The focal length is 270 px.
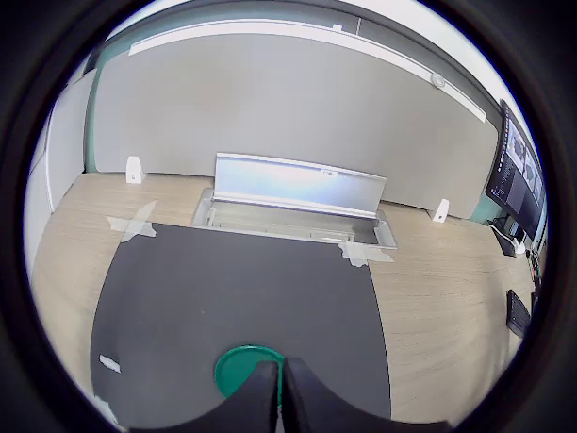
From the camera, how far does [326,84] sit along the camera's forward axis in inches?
14.79

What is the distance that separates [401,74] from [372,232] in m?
0.31

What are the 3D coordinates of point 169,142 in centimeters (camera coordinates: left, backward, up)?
(22.4, -43.4, 14.1)

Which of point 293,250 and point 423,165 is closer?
point 293,250

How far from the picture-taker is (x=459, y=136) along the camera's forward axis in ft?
1.35

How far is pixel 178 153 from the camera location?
45.1 centimetres

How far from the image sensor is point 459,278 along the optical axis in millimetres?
401

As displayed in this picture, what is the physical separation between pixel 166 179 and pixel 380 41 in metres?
0.51

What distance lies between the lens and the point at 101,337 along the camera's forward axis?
0.20m

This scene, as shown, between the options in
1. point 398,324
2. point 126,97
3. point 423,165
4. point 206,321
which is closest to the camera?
point 206,321

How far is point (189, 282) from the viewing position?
317 mm

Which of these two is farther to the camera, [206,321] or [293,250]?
[293,250]

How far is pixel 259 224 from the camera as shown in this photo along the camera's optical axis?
0.44m

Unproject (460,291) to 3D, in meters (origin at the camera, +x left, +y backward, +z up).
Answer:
(-0.331, -0.374, -0.140)

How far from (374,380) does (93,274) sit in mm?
421

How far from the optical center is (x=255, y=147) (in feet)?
1.49

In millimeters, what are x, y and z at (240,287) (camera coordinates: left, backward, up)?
(61, -329, -90)

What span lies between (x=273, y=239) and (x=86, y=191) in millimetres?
472

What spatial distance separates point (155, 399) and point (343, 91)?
1.710ft

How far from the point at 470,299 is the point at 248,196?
0.49 meters

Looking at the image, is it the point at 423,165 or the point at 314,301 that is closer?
the point at 314,301

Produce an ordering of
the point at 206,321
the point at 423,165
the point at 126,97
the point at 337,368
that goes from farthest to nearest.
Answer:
the point at 423,165 → the point at 126,97 → the point at 206,321 → the point at 337,368

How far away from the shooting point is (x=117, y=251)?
0.32 m
